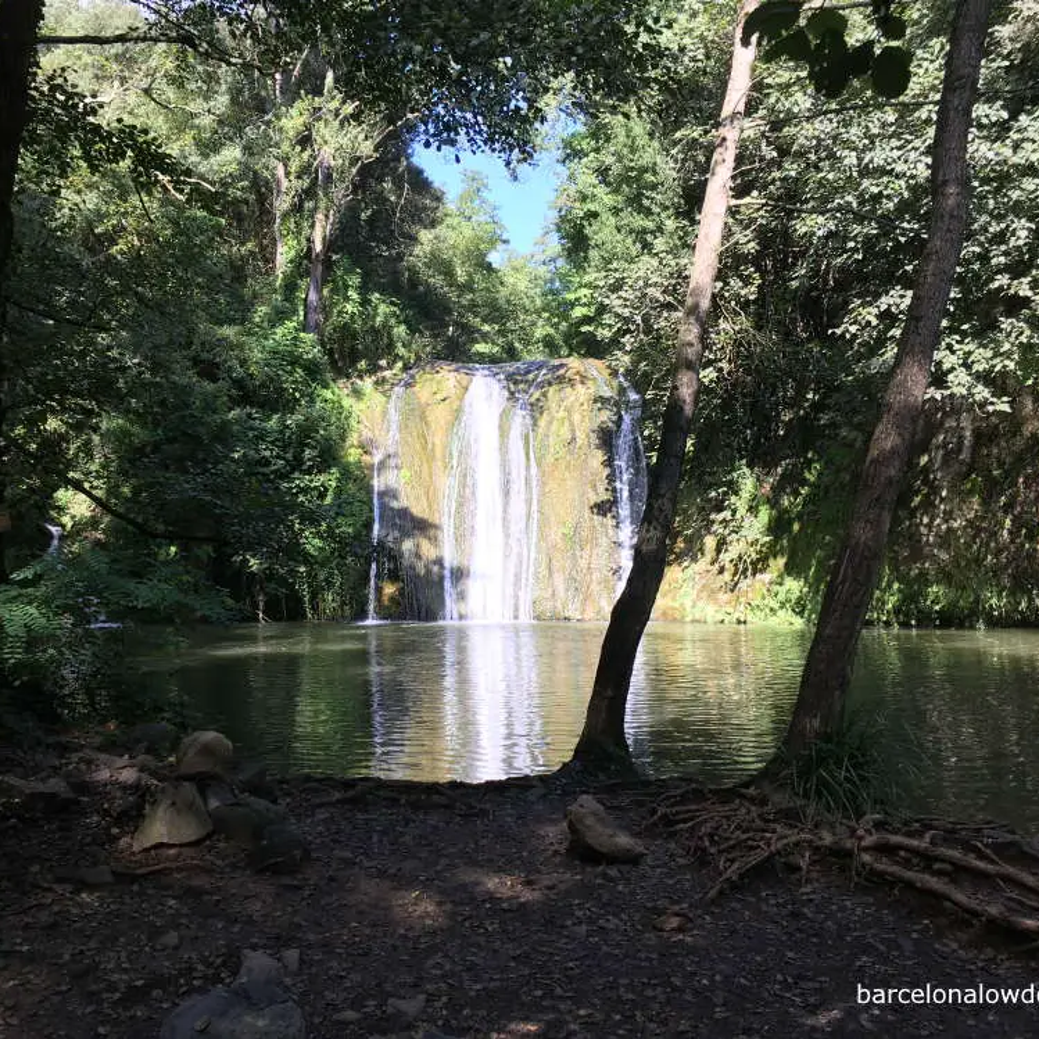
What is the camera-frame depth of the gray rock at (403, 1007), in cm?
272.0
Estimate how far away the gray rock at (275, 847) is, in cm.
367.4
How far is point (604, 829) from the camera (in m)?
3.92
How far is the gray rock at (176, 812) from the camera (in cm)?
376.8
